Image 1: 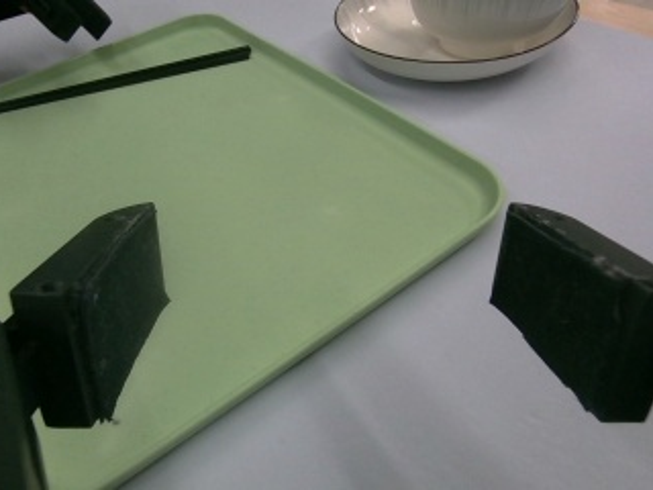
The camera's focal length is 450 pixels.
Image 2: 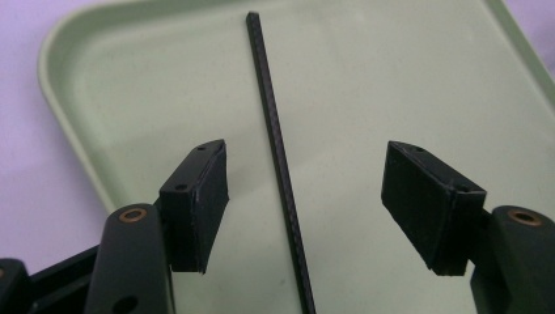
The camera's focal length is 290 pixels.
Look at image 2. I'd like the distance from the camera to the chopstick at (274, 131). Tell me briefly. The scene depth at the chopstick at (274, 131) is 14.6 centimetres.
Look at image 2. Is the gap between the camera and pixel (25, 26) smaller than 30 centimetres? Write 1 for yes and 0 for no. 1
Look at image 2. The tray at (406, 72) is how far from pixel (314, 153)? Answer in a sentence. A straight line from pixel (314, 153) to the tray at (406, 72) would be 10.7 centimetres long.
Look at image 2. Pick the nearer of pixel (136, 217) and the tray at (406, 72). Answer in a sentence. Between pixel (136, 217) and the tray at (406, 72), the one closer to the camera is pixel (136, 217).
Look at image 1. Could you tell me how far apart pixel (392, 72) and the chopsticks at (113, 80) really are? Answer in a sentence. Measured point to point, pixel (392, 72) and the chopsticks at (113, 80) are 24.0 centimetres apart.
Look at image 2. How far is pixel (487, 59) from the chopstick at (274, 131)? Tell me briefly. Pixel (487, 59) and the chopstick at (274, 131) are 24.0 centimetres apart.
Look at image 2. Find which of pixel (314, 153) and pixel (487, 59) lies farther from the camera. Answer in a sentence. Depth comparison of pixel (314, 153) and pixel (487, 59): the farther is pixel (487, 59).
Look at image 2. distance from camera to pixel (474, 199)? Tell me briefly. Pixel (474, 199) lies at roughly 6.8 centimetres from the camera.
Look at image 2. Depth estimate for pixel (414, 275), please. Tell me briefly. The distance between the lens and pixel (414, 275) is 15.9 centimetres.
